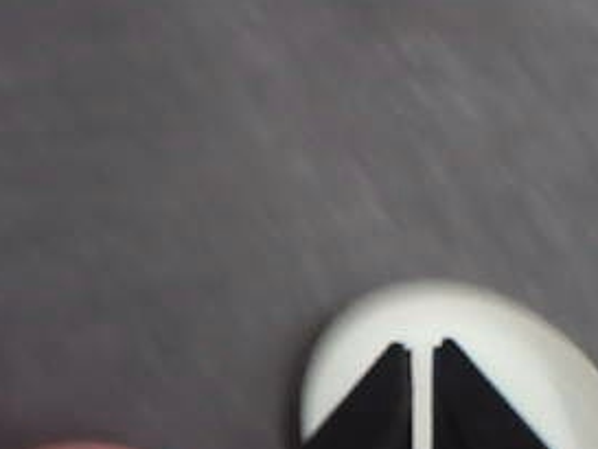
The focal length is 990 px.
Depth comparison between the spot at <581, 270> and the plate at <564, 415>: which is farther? the spot at <581, 270>
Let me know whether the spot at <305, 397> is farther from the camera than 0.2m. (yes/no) yes
